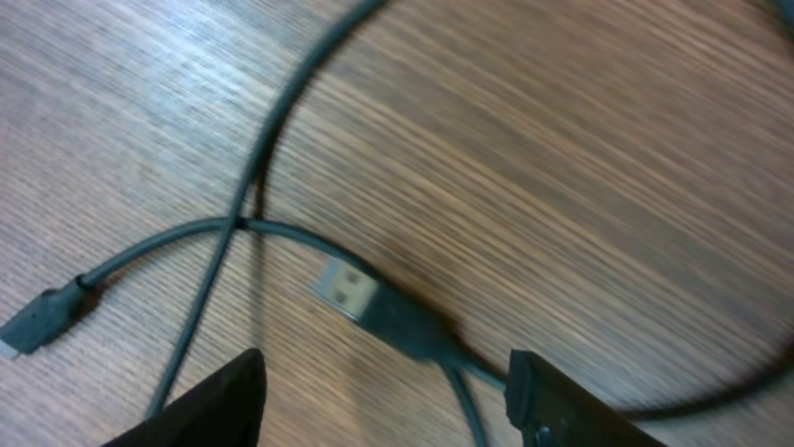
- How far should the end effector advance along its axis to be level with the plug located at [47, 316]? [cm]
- roughly 3.4cm
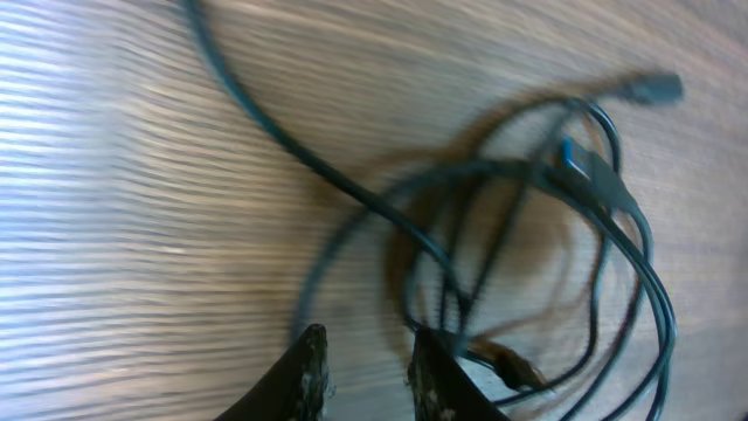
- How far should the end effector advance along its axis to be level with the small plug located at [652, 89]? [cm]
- roughly 8.8cm
